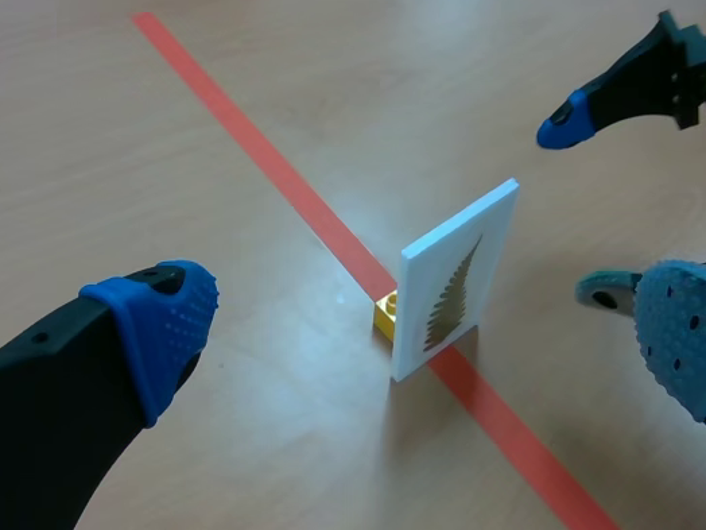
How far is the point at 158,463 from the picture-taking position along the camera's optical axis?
0.248m

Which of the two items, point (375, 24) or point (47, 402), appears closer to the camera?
point (47, 402)

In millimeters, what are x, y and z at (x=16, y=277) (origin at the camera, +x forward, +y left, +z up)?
(303, 186, -7)

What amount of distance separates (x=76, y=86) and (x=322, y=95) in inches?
7.14

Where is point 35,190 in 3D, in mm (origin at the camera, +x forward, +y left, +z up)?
(340, 198, 46)

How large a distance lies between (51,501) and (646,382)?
28.8 cm

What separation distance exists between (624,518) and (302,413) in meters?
0.160

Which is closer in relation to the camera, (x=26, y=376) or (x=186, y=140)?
(x=26, y=376)

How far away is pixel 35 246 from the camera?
315 millimetres

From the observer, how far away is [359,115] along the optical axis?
392mm

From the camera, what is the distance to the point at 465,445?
0.843 ft

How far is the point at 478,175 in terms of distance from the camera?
1.189 feet

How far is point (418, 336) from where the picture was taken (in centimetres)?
25.0

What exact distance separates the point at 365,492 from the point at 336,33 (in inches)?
14.42

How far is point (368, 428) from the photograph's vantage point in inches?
10.26

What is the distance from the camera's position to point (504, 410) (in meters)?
0.268

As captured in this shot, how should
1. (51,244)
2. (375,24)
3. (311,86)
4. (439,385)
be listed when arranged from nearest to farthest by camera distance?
(439,385)
(51,244)
(311,86)
(375,24)
